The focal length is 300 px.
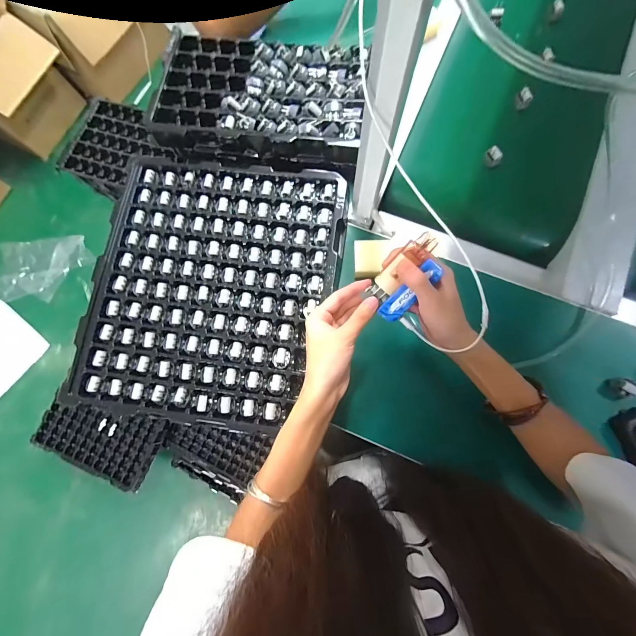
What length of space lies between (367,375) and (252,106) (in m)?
0.45

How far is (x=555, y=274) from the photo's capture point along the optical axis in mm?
482

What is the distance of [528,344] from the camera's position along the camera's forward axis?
17.22 inches

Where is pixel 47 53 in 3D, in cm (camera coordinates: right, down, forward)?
(-105.1, -102.9, 116.9)

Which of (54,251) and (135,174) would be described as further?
(54,251)

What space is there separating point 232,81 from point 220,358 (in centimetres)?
44.9

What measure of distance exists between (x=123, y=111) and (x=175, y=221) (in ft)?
1.55

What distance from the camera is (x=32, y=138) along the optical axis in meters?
1.39

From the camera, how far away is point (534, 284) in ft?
1.60

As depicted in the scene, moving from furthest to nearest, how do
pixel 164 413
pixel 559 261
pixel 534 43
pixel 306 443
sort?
pixel 534 43
pixel 559 261
pixel 164 413
pixel 306 443

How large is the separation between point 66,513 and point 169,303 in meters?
1.23

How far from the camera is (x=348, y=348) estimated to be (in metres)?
0.32

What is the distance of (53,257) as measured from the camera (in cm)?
130.0

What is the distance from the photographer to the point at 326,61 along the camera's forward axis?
0.49 metres

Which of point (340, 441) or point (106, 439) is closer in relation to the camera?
point (340, 441)

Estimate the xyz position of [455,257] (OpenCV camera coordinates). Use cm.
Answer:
(23.6, -10.4, 51.4)

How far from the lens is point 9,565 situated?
1.17m

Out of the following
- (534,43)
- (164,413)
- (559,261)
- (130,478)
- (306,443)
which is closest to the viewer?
(306,443)

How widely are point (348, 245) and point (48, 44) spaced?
5.310 ft

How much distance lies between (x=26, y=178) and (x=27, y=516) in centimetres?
149.4

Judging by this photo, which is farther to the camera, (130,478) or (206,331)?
(130,478)

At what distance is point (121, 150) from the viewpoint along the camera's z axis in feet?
2.26

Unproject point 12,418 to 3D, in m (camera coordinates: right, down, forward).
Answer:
(-1.212, 0.399, 1.192)
